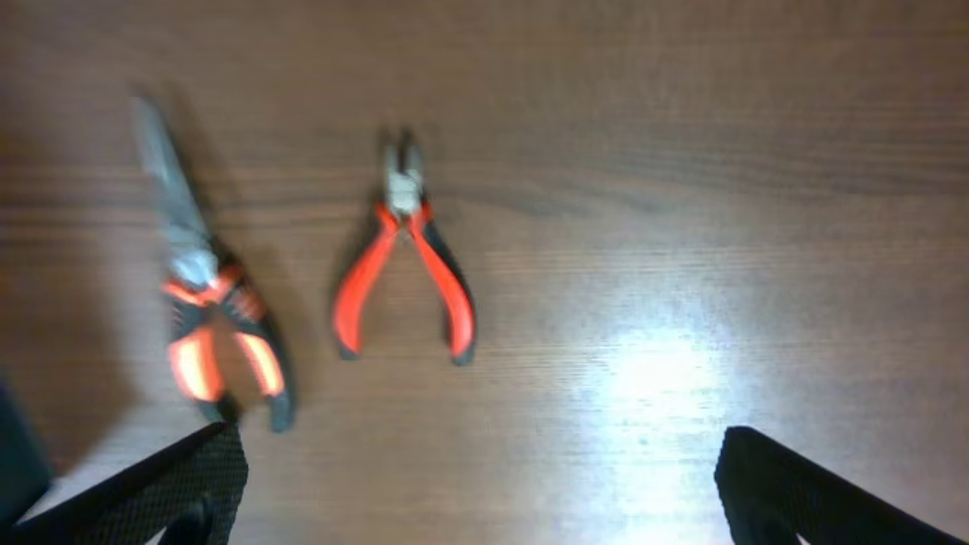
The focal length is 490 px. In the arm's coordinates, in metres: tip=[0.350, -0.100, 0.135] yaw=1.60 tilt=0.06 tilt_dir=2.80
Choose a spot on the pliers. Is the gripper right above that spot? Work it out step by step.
Pliers: pixel (206, 285)
Spot straight below the gripper: (475, 232)
Error right in the image ≈ -0.122 m
Error up in the image ≈ -0.020 m
Image right, in the arm's axes = (cos(yaw), sin(yaw)) = (cos(1.60), sin(1.60)) = (-0.029, 1.000)
Image up, in the arm's axes = (-sin(yaw), cos(yaw)) = (-1.000, -0.029)
Move = error right × image right + error up × image up = -0.122 × (-0.029, 1.000) + (-0.020) × (-1.000, -0.029) = (0.024, -0.121) m
Target = tip + move = (0.350, -0.100) + (0.024, -0.121) = (0.374, -0.221) m
Length of the move = √(0.024² + (-0.121)²) = 0.123 m
Lined up (within 0.02 m)? 0.123 ≥ 0.02, so no
